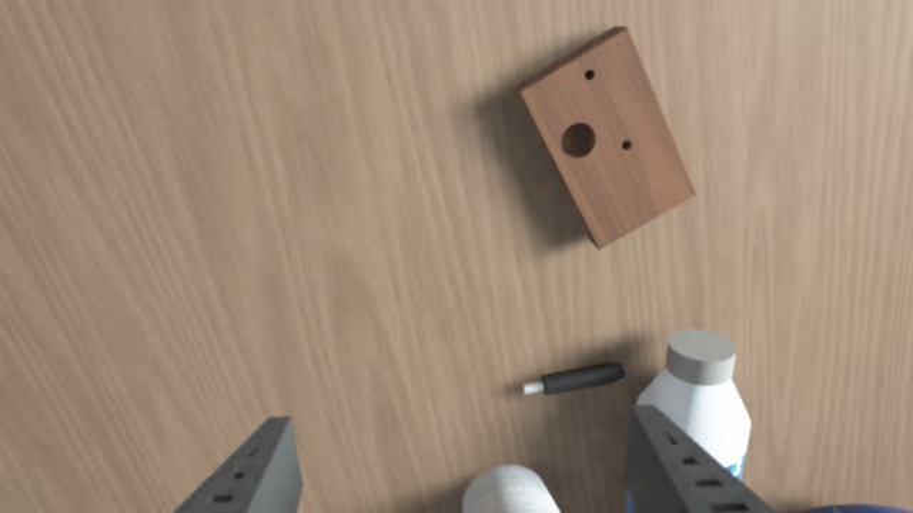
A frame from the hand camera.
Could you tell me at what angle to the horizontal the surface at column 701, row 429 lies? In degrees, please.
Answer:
33
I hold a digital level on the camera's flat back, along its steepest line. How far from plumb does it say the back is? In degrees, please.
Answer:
67
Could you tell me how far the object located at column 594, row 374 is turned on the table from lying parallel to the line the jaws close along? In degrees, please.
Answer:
6
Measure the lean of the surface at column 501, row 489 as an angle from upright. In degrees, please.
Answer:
7
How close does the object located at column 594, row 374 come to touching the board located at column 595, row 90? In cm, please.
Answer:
6.7
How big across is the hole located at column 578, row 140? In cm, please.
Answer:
1.5
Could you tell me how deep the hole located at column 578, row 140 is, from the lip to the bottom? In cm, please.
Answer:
0.8
